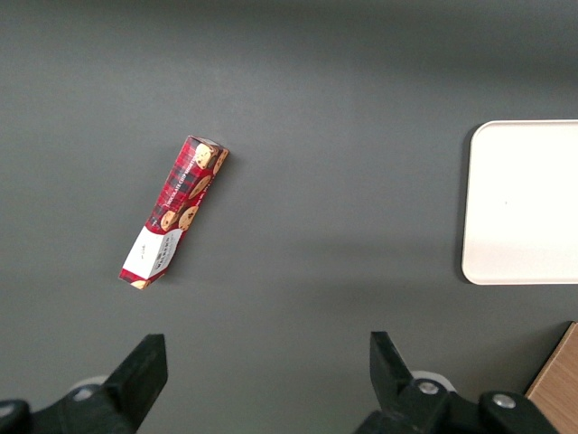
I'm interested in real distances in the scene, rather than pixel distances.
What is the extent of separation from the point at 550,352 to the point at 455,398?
64.7 cm

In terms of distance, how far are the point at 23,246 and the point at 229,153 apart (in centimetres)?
35.2

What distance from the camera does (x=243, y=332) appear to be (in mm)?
574

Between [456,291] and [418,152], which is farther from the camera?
[456,291]

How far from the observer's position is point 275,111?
20.11 inches

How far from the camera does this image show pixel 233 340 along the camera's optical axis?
1.895 ft

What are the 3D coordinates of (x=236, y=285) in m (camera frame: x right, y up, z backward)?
(-0.088, -0.101, -0.559)

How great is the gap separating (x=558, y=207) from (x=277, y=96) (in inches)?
18.48

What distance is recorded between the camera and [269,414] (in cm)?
60.9

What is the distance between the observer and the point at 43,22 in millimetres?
480

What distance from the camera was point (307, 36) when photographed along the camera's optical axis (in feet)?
1.616

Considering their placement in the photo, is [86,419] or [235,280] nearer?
[86,419]

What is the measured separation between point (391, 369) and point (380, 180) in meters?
0.445

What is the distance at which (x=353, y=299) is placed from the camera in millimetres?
566

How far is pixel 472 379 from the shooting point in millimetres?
601

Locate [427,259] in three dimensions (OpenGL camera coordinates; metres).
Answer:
(0.216, -0.061, -0.555)

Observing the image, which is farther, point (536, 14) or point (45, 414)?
point (536, 14)

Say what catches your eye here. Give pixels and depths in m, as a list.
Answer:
- cookie box [173, 212]: 0.465 m
